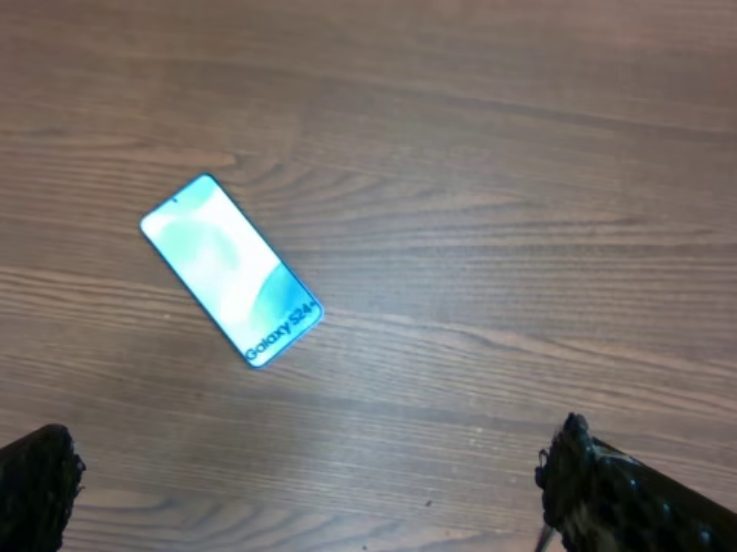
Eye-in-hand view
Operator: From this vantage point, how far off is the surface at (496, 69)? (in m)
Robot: About 0.479 meters.
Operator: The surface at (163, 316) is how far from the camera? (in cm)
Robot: About 39.3 centimeters.
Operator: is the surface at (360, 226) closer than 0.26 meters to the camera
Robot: No.
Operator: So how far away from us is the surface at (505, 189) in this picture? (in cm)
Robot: About 46.1 centimeters.
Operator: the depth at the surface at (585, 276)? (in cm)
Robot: About 46.1 centimeters.
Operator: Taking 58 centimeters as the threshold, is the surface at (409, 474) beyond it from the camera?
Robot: No.
